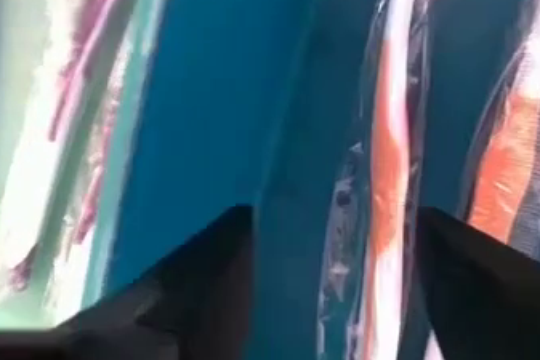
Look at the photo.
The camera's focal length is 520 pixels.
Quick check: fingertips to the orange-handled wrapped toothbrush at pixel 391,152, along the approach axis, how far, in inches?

0.8 inches

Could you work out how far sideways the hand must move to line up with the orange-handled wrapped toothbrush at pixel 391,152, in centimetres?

Right: 1.4 centimetres

